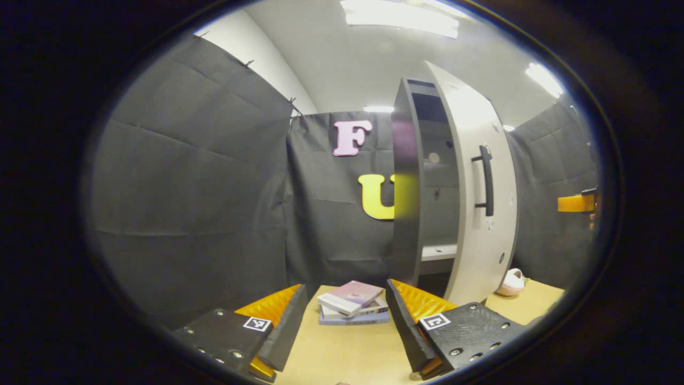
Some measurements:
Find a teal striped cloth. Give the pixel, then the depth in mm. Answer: not in frame
